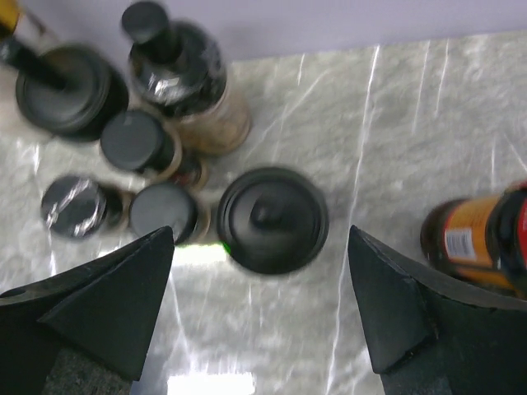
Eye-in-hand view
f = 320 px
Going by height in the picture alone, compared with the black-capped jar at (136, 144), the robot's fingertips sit lower.
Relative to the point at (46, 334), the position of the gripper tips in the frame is higher.
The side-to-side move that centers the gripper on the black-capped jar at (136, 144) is 7.4 cm left.
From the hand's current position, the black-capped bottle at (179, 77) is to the left.
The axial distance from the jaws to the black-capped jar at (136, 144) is 6.3 cm.
